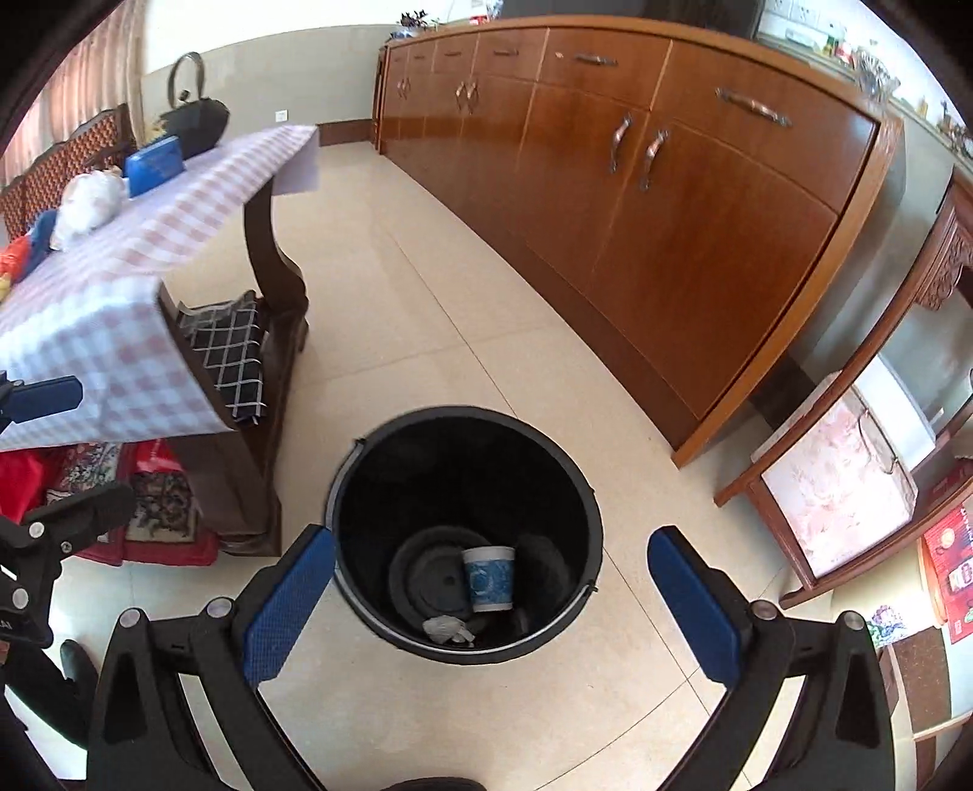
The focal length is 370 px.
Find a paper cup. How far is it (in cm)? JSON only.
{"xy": [488, 577], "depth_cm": 44.8}
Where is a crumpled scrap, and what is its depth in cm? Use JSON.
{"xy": [447, 630], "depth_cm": 40.9}
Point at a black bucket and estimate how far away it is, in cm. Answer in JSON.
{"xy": [466, 530], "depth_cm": 52.6}
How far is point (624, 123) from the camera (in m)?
0.508
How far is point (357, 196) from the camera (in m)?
1.289
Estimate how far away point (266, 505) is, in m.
0.410
